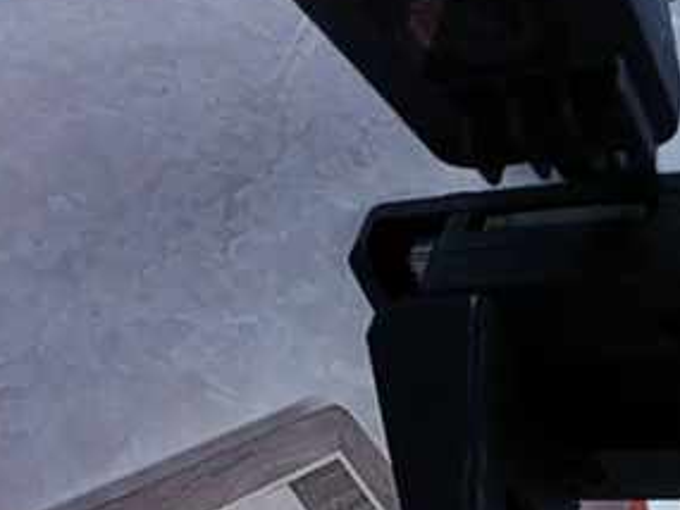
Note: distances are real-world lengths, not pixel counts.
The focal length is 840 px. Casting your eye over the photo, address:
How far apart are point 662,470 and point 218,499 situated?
0.240 m

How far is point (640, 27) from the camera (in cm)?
8.0

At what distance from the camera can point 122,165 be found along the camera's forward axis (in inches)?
19.34

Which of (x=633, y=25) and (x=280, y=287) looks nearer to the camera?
(x=633, y=25)

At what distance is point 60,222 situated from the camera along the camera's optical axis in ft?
1.450

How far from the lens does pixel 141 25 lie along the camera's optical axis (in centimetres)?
59.7

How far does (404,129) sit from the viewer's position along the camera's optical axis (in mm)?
637

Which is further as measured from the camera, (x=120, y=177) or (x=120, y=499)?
(x=120, y=177)

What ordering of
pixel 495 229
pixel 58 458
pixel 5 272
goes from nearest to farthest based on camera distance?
1. pixel 495 229
2. pixel 58 458
3. pixel 5 272

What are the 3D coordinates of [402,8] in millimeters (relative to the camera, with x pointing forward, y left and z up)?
(86, -6, 26)

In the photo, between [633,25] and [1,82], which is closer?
[633,25]

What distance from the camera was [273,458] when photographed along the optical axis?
1.201 ft

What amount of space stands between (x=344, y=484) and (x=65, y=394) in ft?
0.443

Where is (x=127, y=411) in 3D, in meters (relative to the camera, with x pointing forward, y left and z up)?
(0.382, 0.100, -0.071)

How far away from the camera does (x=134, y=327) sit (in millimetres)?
416

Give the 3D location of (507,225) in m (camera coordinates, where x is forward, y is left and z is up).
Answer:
(0.145, -0.029, 0.005)

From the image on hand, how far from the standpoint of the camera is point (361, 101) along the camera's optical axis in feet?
2.101

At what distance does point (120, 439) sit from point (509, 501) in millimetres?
277

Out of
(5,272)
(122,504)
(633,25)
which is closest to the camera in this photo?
(633,25)

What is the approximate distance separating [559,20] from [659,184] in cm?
6.2

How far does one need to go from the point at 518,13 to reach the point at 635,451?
0.086m

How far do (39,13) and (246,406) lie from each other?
32.9 centimetres

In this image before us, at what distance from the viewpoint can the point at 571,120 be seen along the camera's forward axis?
0.094 m
